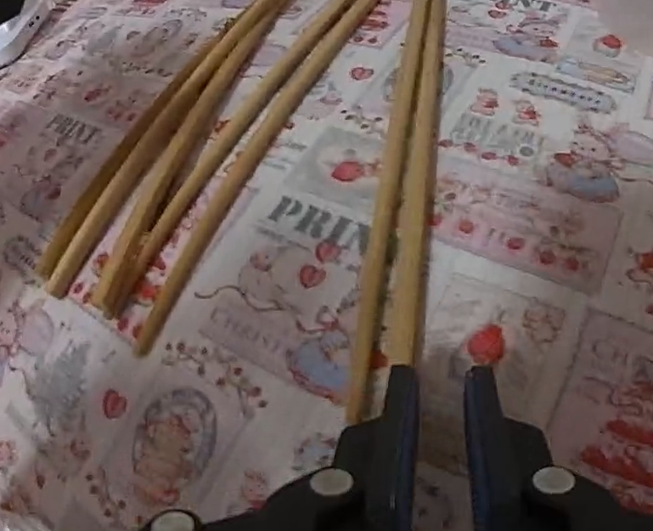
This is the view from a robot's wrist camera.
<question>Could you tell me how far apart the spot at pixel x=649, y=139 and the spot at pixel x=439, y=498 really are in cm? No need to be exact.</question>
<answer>15</answer>
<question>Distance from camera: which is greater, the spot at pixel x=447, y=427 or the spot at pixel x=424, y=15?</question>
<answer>spot at pixel x=424, y=15</answer>
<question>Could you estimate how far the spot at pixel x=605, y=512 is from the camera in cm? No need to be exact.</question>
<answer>6</answer>
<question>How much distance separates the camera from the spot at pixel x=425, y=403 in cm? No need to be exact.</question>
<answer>13</answer>
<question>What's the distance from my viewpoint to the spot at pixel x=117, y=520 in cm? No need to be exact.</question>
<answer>14</answer>
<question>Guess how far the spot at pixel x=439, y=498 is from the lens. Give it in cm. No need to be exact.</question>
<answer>12</answer>
